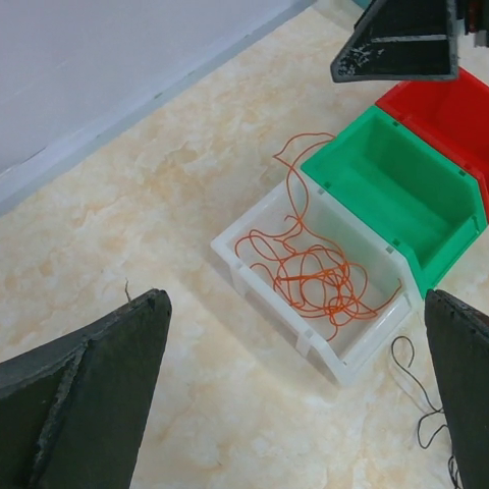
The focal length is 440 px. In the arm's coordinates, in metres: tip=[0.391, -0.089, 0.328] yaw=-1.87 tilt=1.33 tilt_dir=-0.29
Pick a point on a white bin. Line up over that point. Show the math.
White bin: pixel (346, 351)
Going straight down, the gripper lands at: (299, 405)
Offset right in the image ≈ 0.044 m
Offset up in the image ≈ 0.044 m
Image right, in the arm's axes = (cos(yaw), sin(yaw)) = (cos(-1.87), sin(-1.87)) = (-0.295, -0.956)
Image up, in the arm's axes = (-sin(yaw), cos(yaw)) = (0.956, -0.295)
Move = offset right * image right + offset up * image up = 0.044 * (-0.295, -0.956) + 0.044 * (0.956, -0.295) = (0.029, -0.055) m
Goal = tip + move = (0.391, -0.089) + (0.029, -0.055) = (0.420, -0.144) m
Distance to move = sqrt(0.029^2 + (-0.055)^2) = 0.062 m
Lined up to begin with (within 0.02 m)? 0.062 >= 0.02, so no
